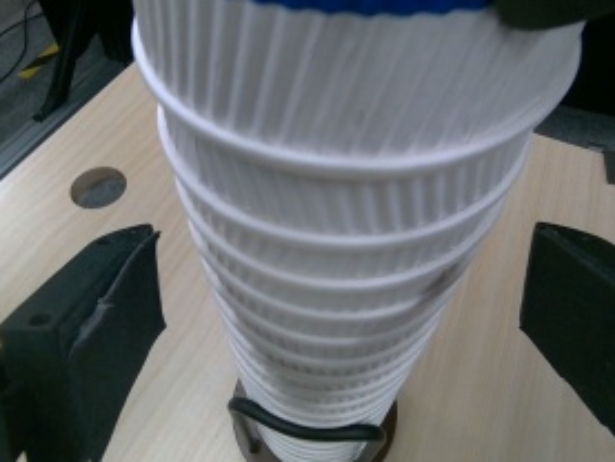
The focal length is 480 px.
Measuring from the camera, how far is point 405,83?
0.06m

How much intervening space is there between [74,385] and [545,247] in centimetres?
8.3

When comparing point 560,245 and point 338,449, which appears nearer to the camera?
point 560,245

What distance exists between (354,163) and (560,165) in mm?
465

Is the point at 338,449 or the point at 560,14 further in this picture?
the point at 338,449

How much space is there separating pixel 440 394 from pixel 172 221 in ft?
0.82

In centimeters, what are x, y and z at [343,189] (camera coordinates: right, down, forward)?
(0.5, -0.6, 7.5)

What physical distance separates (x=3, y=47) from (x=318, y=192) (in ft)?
6.21

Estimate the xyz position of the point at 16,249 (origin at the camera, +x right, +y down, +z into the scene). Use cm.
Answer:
(-23.7, 1.5, 38.4)

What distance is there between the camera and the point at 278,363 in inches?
5.51

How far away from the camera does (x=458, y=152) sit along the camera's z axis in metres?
0.07

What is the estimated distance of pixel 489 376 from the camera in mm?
344

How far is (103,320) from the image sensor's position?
0.237ft

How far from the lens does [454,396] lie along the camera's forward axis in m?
0.34

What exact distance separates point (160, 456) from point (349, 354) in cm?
23.3

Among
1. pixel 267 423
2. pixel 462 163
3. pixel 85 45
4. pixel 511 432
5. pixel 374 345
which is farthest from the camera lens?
pixel 85 45

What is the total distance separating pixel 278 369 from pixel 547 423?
10.37 inches

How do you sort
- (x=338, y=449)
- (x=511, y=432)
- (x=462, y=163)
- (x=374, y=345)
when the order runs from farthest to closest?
(x=511, y=432) > (x=338, y=449) > (x=374, y=345) > (x=462, y=163)

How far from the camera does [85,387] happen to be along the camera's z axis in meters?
0.07

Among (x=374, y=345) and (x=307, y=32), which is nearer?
(x=307, y=32)

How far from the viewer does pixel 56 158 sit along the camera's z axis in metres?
0.44

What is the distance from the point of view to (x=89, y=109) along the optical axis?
1.587 feet

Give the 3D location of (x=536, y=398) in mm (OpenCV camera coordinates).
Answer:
(158, 116, 337)
